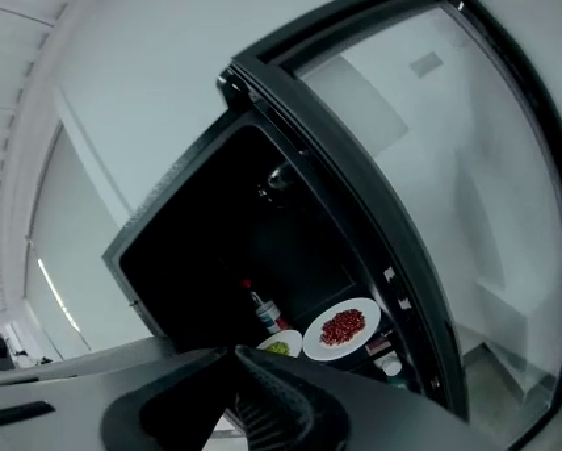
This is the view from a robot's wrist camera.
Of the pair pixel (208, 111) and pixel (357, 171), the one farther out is pixel (208, 111).
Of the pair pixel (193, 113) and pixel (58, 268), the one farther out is pixel (58, 268).
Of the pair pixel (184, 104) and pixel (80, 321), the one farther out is pixel (80, 321).
